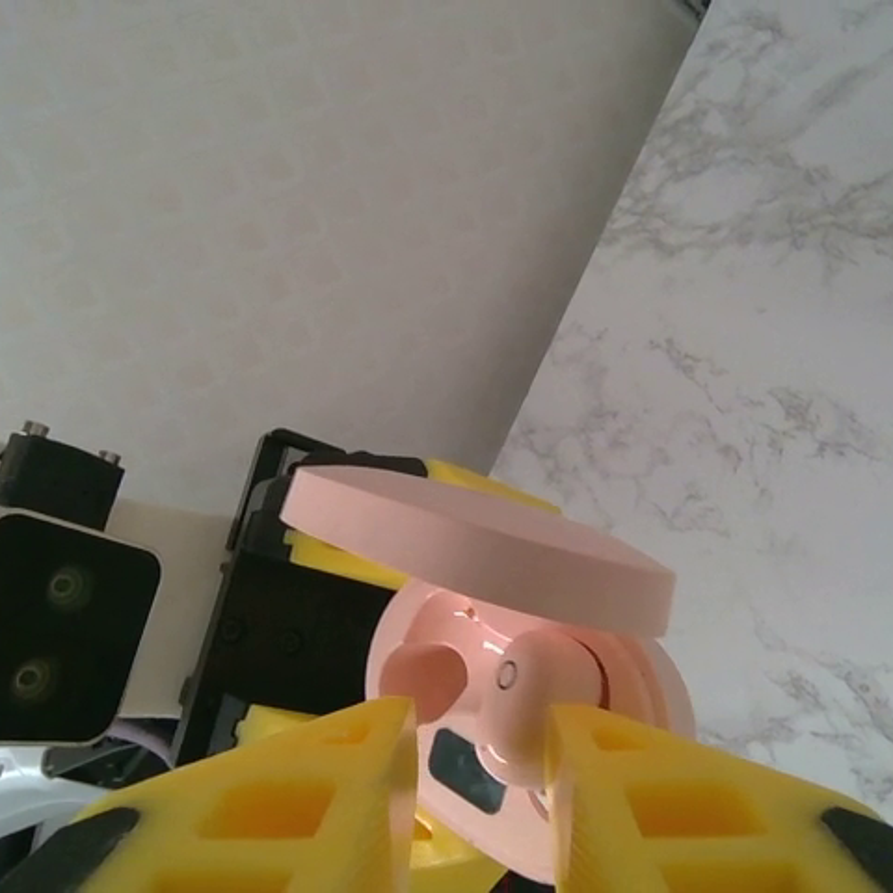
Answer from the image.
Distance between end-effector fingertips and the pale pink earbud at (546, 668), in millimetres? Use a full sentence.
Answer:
The pale pink earbud at (546, 668) sits 12 mm from the gripper's fingertips.
